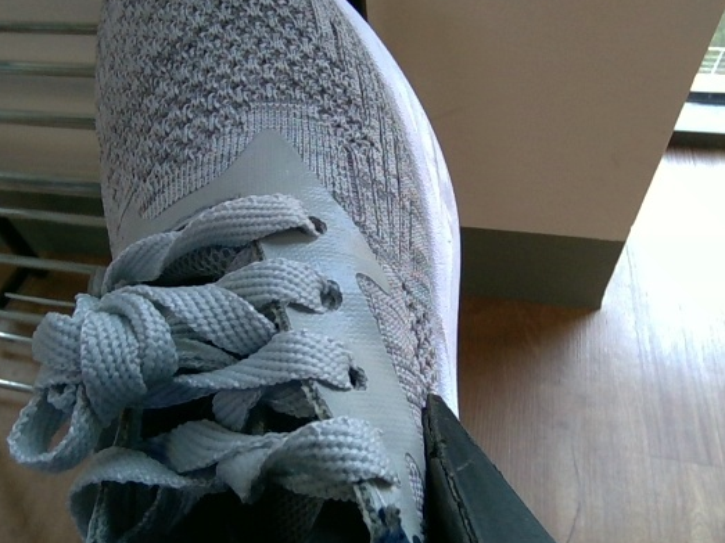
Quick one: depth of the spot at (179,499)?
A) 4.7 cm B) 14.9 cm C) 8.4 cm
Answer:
C) 8.4 cm
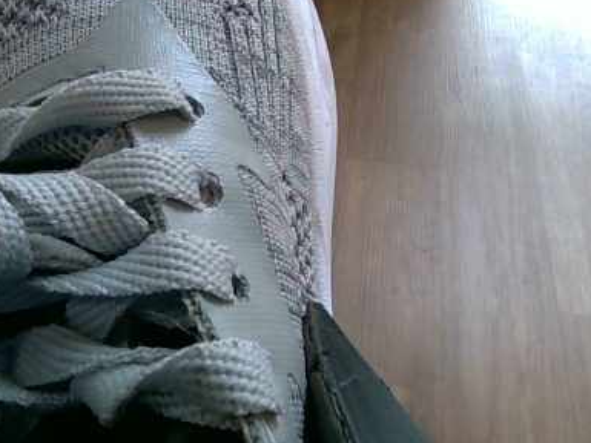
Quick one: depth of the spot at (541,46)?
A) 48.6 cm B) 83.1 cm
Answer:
B) 83.1 cm
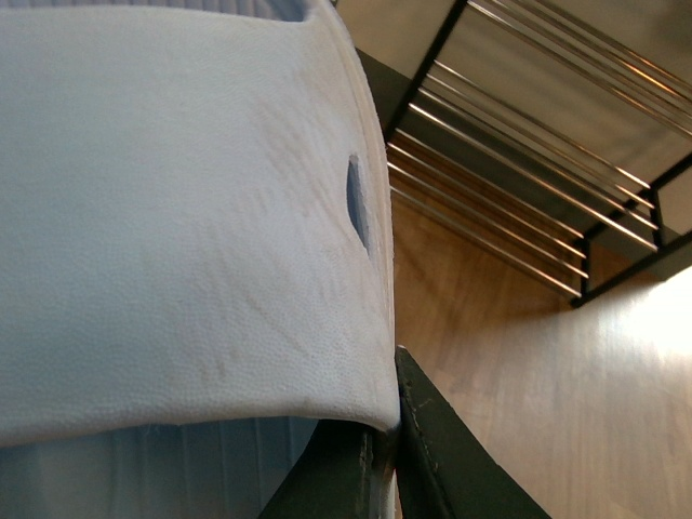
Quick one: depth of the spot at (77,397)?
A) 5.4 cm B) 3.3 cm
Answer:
A) 5.4 cm
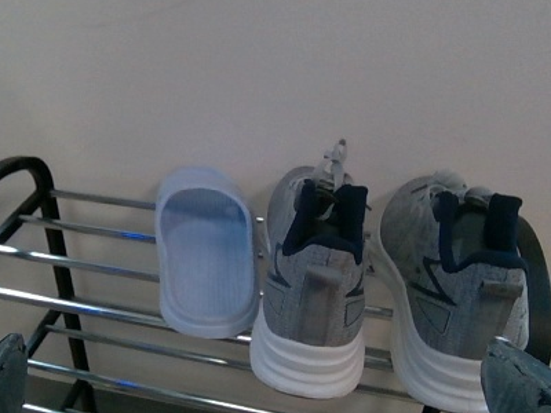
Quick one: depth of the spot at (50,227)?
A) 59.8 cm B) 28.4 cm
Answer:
A) 59.8 cm
